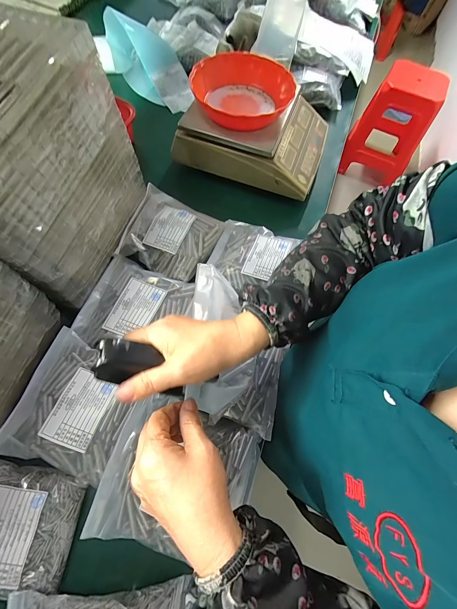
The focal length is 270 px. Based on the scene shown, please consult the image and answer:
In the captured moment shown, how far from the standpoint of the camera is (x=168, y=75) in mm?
793

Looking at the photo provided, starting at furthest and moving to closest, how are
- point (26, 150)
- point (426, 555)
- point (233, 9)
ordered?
1. point (233, 9)
2. point (26, 150)
3. point (426, 555)

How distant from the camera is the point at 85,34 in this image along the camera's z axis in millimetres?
328

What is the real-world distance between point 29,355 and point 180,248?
0.972ft

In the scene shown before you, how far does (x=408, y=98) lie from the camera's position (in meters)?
1.648

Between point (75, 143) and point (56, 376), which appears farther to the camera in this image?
point (56, 376)

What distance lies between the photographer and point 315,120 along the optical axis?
0.697m

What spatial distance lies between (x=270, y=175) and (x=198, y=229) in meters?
0.205

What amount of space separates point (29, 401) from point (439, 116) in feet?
8.218

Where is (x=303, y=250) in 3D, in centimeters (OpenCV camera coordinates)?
(7.2, -5.2, 26.2)

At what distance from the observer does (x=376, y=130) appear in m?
2.007

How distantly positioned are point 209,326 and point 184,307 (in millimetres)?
258

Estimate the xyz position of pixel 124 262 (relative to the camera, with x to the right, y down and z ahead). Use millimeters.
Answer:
(-199, -81, 523)

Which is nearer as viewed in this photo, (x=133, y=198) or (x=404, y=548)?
(x=404, y=548)

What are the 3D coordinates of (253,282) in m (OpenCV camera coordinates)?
(0.047, -0.041, 0.500)

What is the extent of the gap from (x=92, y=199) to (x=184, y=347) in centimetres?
32.9

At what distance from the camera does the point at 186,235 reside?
1.724ft

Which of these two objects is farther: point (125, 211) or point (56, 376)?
point (125, 211)

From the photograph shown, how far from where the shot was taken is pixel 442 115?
5.743 ft

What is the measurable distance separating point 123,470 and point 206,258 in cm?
37.0

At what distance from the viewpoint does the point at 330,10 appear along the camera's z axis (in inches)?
40.14

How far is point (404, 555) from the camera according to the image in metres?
0.159

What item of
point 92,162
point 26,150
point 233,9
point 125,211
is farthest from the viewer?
point 233,9
